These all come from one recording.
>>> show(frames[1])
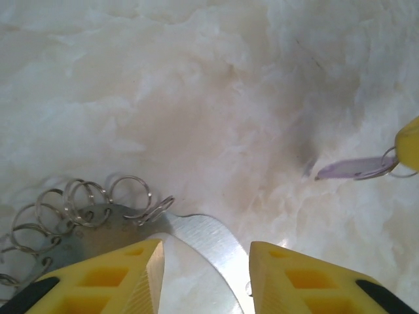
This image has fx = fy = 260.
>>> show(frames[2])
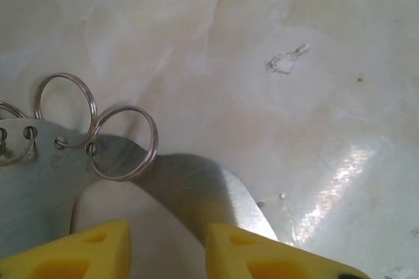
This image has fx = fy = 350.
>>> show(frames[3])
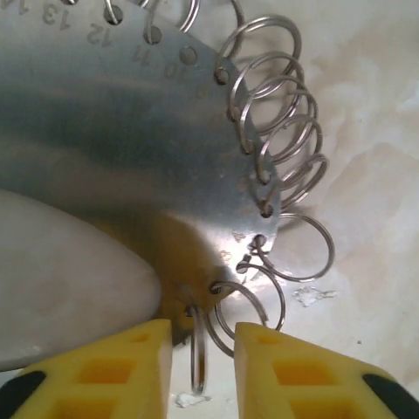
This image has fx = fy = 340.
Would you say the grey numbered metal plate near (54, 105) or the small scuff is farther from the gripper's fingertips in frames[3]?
grey numbered metal plate
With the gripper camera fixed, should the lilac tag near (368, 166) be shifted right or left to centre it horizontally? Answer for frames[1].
left
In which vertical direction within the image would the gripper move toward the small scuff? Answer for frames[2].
up
